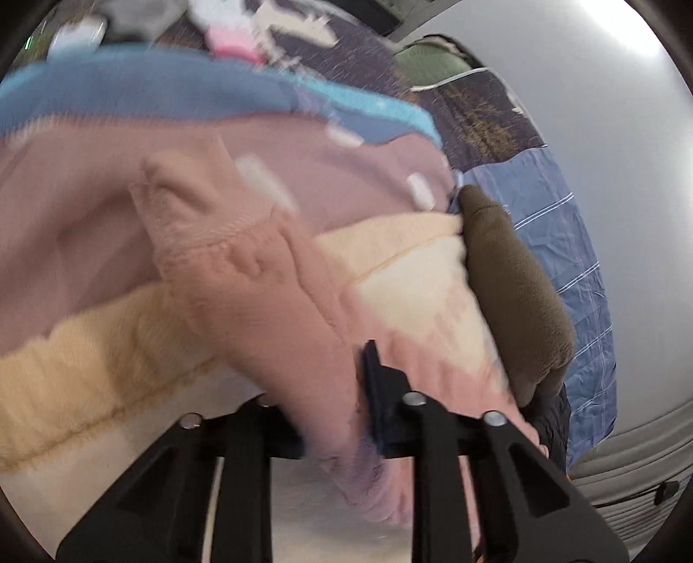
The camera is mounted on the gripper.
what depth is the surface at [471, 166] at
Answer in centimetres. 81.3 cm
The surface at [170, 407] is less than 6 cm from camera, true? no
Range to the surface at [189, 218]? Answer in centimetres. 7.8 cm
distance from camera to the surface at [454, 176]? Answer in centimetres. 52.9 cm
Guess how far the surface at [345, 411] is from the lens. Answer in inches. 3.1 in
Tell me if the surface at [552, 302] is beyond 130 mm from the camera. yes
